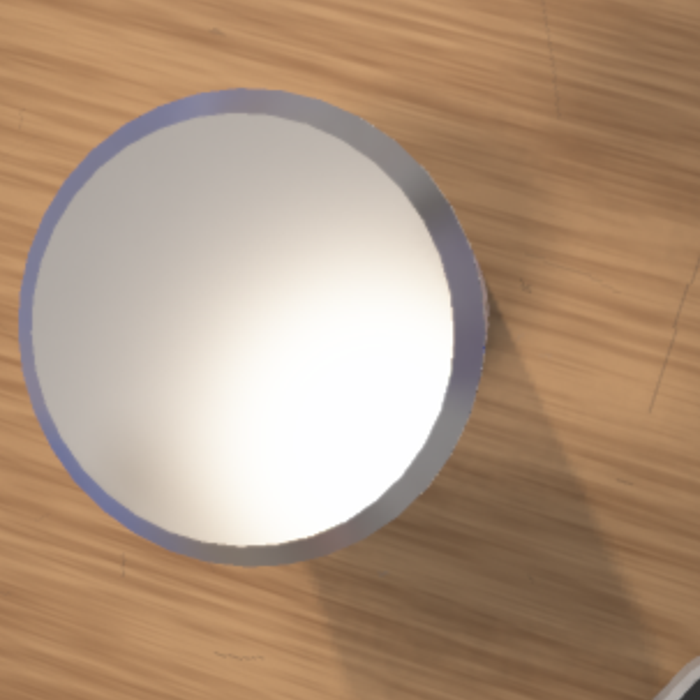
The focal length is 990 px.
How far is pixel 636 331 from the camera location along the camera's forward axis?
24.4cm

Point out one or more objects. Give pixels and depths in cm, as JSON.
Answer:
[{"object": "can", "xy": [252, 326], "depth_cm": 13.3}]

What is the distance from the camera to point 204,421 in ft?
0.441

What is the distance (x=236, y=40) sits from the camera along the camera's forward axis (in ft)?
0.835

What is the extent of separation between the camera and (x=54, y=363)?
0.137 m

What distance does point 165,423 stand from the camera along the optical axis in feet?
0.443

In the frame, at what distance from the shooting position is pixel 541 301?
0.247 metres

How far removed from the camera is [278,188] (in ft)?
0.430
